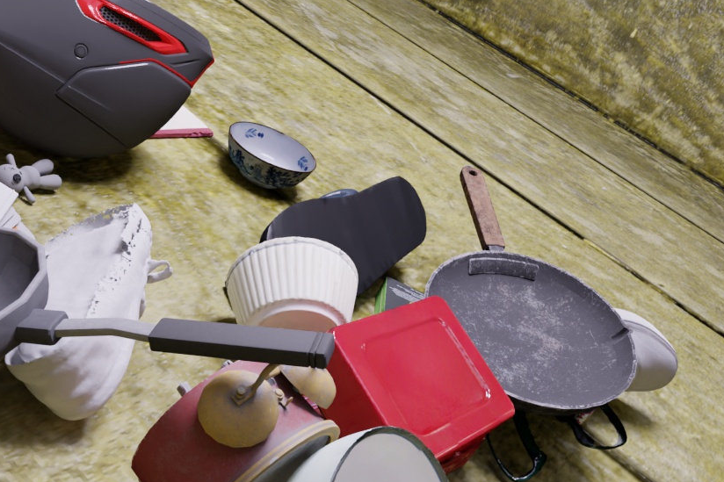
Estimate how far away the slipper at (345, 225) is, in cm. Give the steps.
Edge pixels: (260, 241), (425, 213)
Actual size across the view ≈ 17.8 cm
Size in the image = √((425 - 260)² + (241 - 213)²) = 167 px
Focal length ≈ 810 px
Distance = focal length × actual size / size in the image = 810 × 17.8 / 167 = 86.3 cm
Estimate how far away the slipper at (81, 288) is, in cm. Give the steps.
Edge pixels: (135, 204), (41, 402)
Actual size across the view ≈ 16.7 cm
Size in the image = √((135 - 41)² + (402 - 204)²) = 219 px
Distance = focal length × actual size / size in the image = 810 × 16.7 / 219 = 61.8 cm
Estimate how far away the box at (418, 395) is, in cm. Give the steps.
Edge pixels: (356, 320), (456, 469)
Actual size across the view ≈ 14.3 cm
Size in the image = √((456 - 356)² + (469 - 320)²) = 179 px
Distance = focal length × actual size / size in the image = 810 × 14.3 / 179 = 64.7 cm
